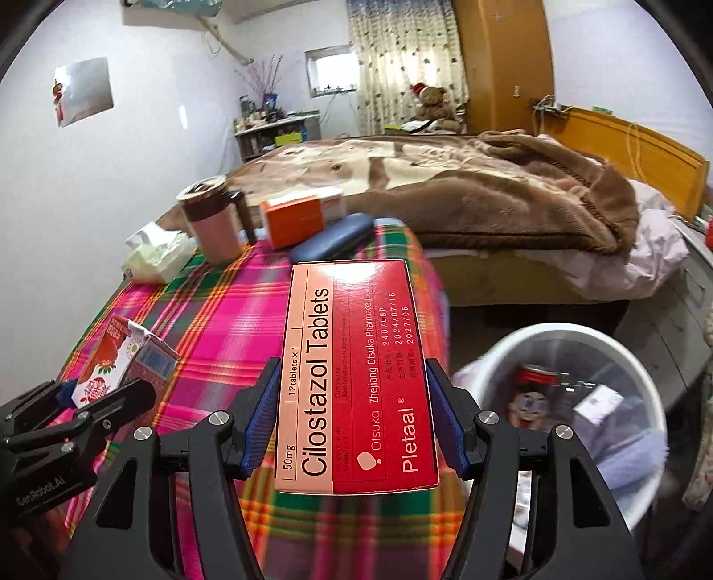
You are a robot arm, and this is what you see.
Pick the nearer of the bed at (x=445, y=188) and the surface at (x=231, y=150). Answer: bed at (x=445, y=188)
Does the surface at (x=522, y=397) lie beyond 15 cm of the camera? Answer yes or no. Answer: Yes.
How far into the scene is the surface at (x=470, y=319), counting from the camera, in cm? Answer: 88.1
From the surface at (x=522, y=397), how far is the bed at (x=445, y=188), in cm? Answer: 52.7
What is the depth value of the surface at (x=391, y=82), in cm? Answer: 193.6
